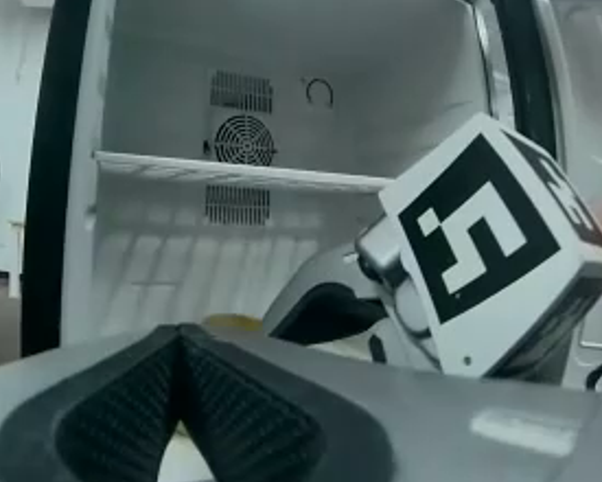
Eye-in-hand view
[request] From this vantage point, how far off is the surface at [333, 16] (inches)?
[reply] Somewhere near 12.6 in.
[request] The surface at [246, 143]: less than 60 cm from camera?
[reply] Yep
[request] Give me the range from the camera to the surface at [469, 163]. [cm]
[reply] Its depth is about 13.3 cm.
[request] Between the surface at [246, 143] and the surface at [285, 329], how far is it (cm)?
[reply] ~24.9 cm
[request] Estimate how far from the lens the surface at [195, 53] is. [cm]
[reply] It's 34.9 cm away.
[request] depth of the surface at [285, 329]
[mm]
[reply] 225 mm, roughly.
